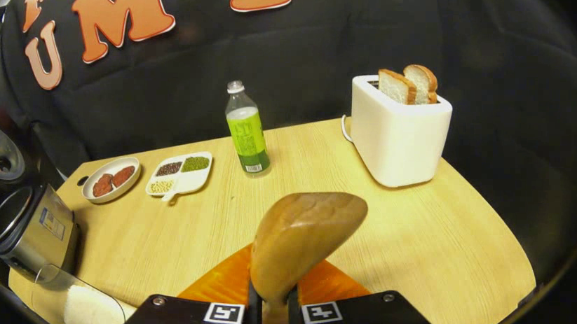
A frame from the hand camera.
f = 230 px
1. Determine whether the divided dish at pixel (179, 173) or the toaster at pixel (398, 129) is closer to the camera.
It's the toaster.
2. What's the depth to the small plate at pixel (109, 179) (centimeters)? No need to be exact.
It's 48 centimeters away.
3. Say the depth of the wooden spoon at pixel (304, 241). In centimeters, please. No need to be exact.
Around 8 centimeters.
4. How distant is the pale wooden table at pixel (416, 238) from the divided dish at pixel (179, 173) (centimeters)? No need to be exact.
They're about 49 centimeters apart.
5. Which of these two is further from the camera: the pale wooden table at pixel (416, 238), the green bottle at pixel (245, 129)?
It's the green bottle.
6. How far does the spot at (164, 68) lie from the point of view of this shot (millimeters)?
I'd estimate 505 millimeters.
